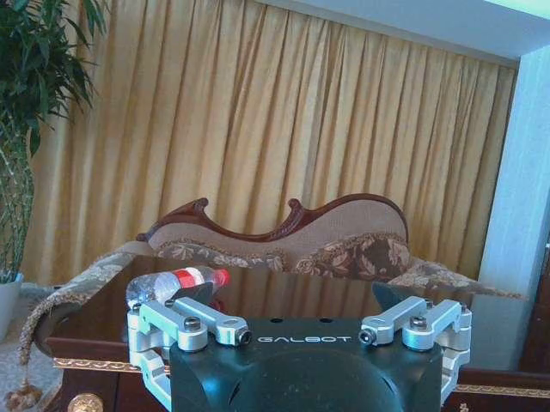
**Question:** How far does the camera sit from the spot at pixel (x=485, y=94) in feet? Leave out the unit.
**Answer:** 9.5

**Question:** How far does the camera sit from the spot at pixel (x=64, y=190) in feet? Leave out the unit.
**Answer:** 7.7

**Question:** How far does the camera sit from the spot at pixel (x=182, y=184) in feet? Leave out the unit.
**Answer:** 8.2

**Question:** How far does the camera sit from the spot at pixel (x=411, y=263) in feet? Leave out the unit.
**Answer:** 6.5

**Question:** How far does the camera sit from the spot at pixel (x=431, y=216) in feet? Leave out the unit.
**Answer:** 9.4

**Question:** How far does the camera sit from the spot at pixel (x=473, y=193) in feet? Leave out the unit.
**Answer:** 9.6

